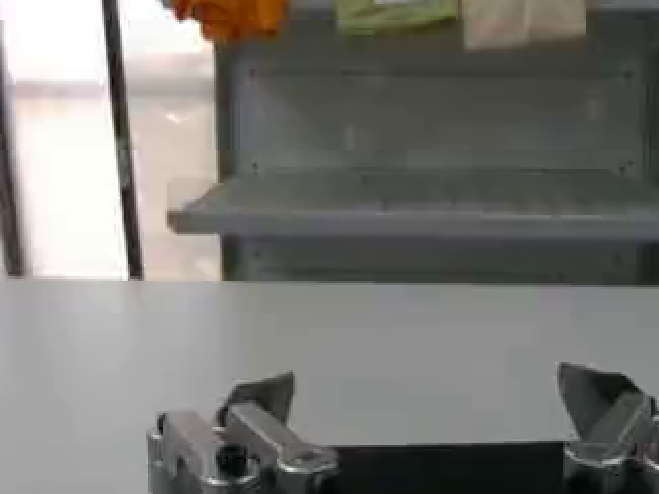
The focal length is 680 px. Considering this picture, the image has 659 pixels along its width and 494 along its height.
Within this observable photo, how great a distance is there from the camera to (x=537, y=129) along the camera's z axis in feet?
4.503

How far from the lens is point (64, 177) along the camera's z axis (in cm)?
185.2

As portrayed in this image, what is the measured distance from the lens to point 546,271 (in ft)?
4.647

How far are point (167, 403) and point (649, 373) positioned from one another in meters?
0.284

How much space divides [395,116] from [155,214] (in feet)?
2.269

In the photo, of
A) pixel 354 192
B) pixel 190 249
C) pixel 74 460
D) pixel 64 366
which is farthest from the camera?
pixel 190 249

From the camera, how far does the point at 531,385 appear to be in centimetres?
38.4

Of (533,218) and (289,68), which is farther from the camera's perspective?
(289,68)

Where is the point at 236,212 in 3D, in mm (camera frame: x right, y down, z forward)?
(-148, -57, 1141)

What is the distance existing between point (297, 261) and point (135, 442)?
3.819ft

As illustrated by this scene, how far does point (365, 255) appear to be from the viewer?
4.861ft

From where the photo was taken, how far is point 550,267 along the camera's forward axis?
4.634ft

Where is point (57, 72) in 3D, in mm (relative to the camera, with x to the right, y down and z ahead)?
(-674, -439, 1782)

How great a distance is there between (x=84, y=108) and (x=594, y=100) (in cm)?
125.0

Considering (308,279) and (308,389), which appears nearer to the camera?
(308,389)

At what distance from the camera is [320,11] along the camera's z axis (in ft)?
3.475

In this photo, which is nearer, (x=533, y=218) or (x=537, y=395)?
(x=537, y=395)

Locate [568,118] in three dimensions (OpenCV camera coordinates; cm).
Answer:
(50.0, -26.8, 135.6)

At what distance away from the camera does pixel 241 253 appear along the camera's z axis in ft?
4.999

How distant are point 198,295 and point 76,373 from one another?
144 millimetres

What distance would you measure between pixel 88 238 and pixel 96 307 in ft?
4.649

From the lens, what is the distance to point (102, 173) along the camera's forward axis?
1823mm

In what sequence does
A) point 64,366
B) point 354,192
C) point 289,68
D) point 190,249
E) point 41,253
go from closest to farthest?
point 64,366
point 354,192
point 289,68
point 190,249
point 41,253
